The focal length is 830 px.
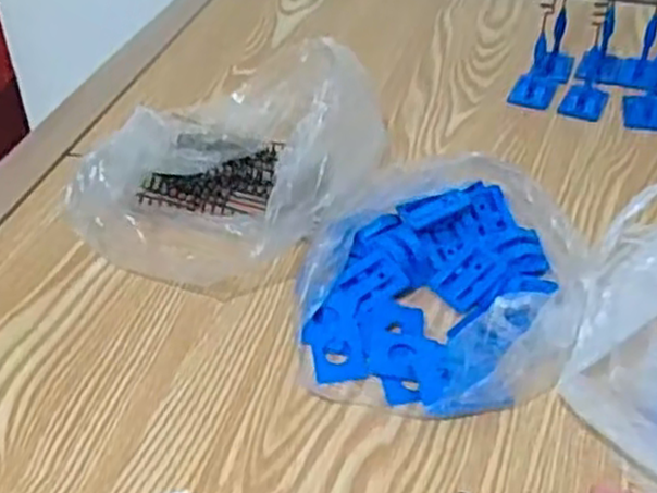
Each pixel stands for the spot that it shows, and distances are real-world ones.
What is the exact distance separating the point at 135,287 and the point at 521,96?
388mm

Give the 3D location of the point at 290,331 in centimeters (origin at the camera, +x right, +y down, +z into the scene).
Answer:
(-2.5, 5.6, 54.7)

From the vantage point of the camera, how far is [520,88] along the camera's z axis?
756 mm

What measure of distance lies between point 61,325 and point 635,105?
1.681 feet

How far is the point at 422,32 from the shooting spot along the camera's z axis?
2.830 feet

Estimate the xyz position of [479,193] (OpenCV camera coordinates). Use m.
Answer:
(0.107, -0.038, 0.610)

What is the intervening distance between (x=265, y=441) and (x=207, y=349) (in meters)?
0.083

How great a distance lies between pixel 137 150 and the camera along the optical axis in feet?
1.963

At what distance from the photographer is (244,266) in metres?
0.590

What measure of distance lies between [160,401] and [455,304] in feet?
0.681

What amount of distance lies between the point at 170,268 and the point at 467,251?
20.9cm

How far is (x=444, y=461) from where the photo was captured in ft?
1.572

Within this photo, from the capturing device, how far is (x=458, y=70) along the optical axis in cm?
80.3

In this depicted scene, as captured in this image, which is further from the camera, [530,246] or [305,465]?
[530,246]

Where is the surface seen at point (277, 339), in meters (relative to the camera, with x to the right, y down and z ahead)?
(-0.034, 0.061, 0.546)

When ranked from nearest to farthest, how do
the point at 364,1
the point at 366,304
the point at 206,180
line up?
the point at 366,304, the point at 206,180, the point at 364,1

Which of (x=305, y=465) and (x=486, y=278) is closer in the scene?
(x=305, y=465)

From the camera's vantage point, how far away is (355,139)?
604mm

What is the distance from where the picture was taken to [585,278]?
0.547 meters

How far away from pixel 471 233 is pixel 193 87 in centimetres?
32.3

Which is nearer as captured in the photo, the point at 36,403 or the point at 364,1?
the point at 36,403

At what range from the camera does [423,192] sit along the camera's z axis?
60.2 centimetres

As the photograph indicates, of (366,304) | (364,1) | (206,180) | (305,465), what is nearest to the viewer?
(305,465)
